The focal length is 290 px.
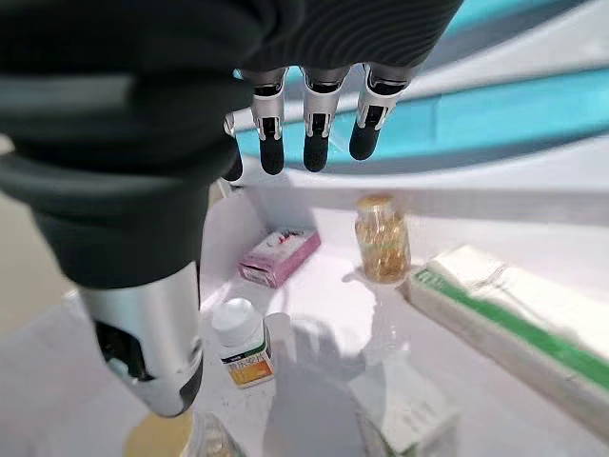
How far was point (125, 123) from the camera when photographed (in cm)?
4.1

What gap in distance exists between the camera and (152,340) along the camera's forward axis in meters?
0.063

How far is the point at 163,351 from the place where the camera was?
6.6 cm

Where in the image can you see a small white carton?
(405, 409)

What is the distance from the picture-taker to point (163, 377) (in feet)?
0.233

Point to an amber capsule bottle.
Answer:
[382, 238]

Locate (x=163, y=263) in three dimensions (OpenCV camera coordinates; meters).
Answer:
(-0.026, 0.006, 0.055)

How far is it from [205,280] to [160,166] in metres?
0.318

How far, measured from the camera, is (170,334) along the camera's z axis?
6.5 cm

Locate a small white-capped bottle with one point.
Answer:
(244, 354)

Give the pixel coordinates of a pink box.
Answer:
(278, 255)

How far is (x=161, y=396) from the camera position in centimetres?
7.6

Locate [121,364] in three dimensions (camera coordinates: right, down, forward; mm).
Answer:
(-40, 30, 66)

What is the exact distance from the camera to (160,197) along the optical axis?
0.158 ft

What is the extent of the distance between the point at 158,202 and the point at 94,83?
0.018 meters

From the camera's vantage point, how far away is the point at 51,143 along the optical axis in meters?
0.041
